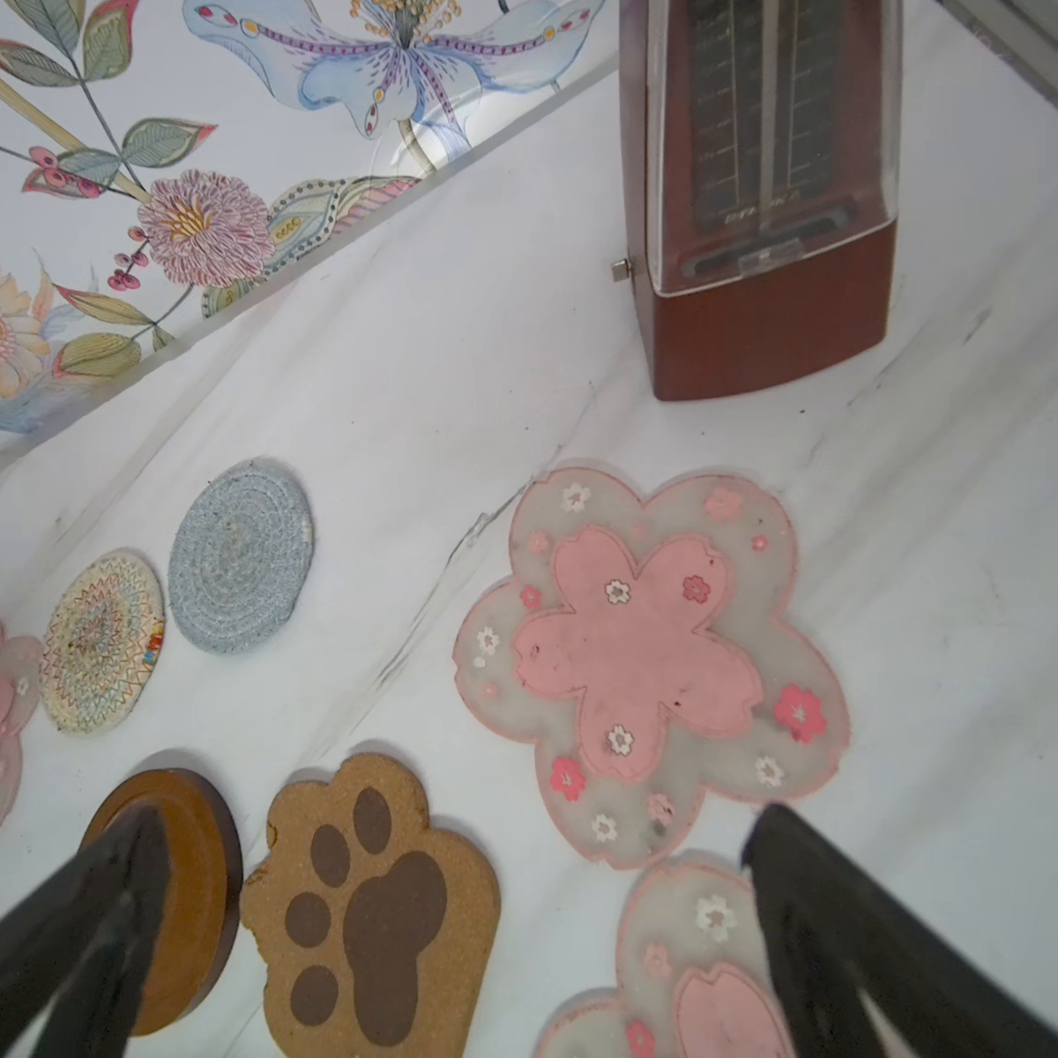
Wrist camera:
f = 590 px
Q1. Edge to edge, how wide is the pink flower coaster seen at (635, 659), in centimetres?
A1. about 14.0 centimeters

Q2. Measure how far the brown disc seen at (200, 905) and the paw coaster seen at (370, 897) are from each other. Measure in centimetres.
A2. about 9.2 centimeters

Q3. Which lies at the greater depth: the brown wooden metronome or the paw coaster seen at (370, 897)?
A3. the paw coaster

